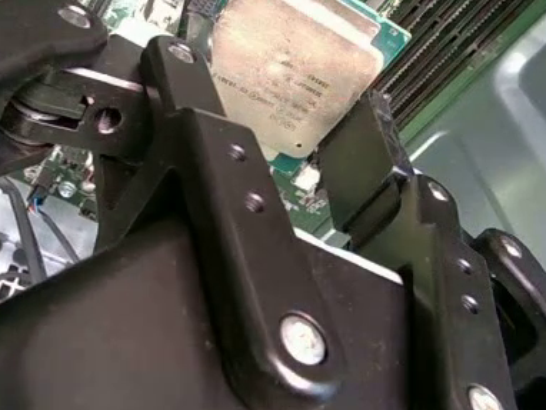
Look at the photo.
(1) Estimate how far from the lens the cpu seen at [295, 59] is. A rough figure will do.
Solution: The cpu seen at [295, 59] sits about 143mm away.
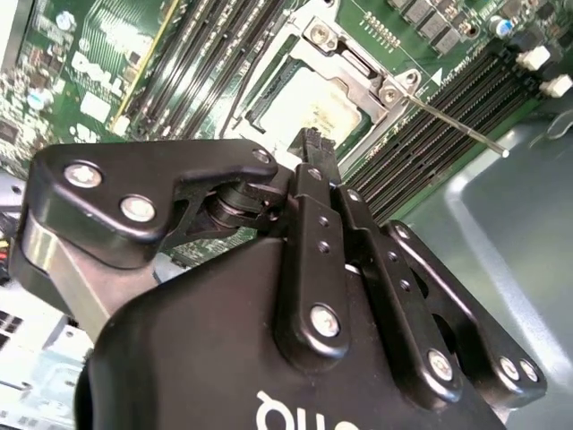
(2) Estimate how far from the lens the cpu seen at [299, 107] is. A rough figure will do.
Solution: The cpu seen at [299, 107] sits about 184mm away.
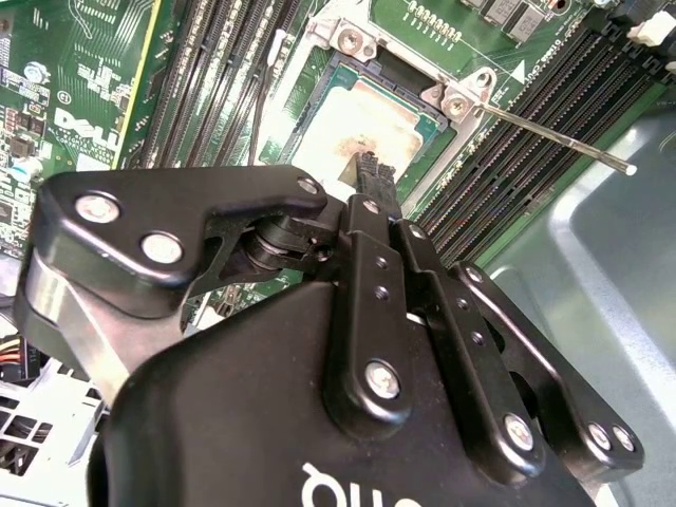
(3) Estimate how far from the lens the spot at pixel [34, 136] is. A rough figure will do.
Solution: The spot at pixel [34, 136] sits about 178mm away.
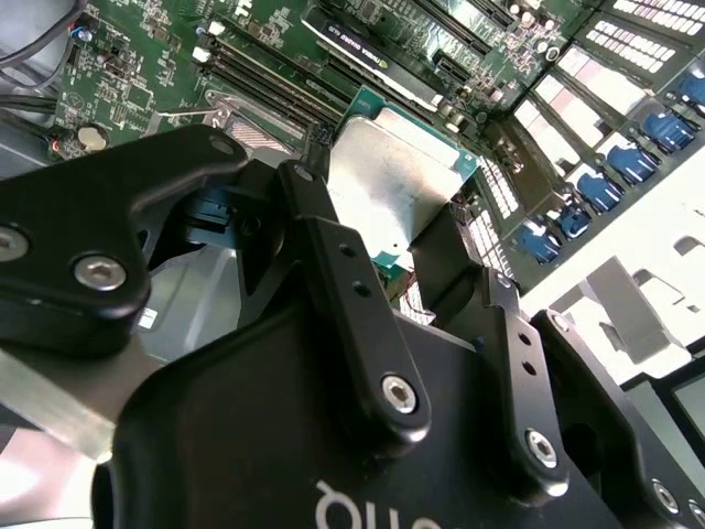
(4) Estimate how far from the lens the spot at pixel [95, 389] is. A rough figure will do.
Solution: The spot at pixel [95, 389] sits about 62mm away.
